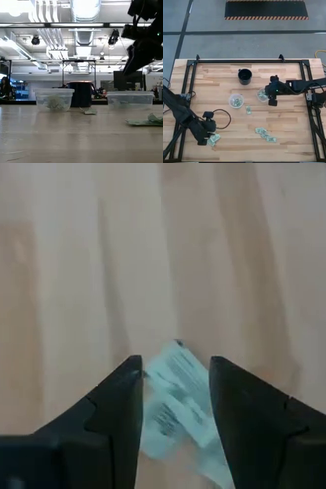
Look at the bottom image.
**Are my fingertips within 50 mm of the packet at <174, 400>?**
No.

